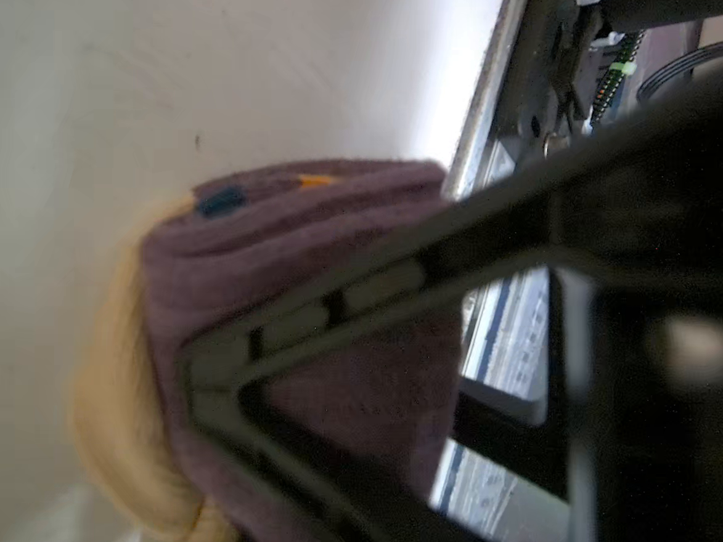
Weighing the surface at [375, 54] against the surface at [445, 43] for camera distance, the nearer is the surface at [375, 54].
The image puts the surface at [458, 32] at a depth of 14.0 centimeters.
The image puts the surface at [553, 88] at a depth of 18.4 centimeters.
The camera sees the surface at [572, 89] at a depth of 19.3 centimeters.
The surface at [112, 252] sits 7.2 centimeters from the camera.
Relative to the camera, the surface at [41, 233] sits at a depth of 6.3 centimeters.
